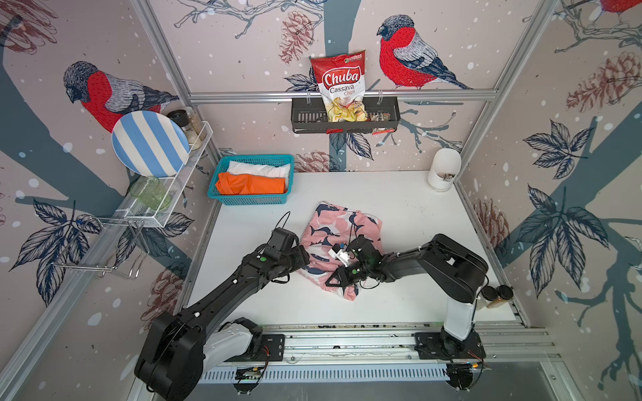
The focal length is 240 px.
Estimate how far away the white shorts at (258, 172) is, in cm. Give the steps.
Opposite edges: (226, 170), (289, 173)
Real size: about 30.2 cm
Size in the image = sqrt((289 - 226)^2 + (173 - 170)^2) = 63 px
Depth = focal length * real size / size in the image = 240 * 30.2 / 63 = 115.0 cm
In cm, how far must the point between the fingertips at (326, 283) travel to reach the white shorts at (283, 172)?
54.3
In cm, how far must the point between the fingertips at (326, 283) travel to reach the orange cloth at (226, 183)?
61.7
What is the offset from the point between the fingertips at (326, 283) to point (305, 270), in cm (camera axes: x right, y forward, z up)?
-7.4, -2.9, 5.8
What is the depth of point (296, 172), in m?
1.276
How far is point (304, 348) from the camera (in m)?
0.764
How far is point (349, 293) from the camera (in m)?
0.841
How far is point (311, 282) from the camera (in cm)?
87.4
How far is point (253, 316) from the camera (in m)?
0.811
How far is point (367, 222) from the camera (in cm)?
101.5
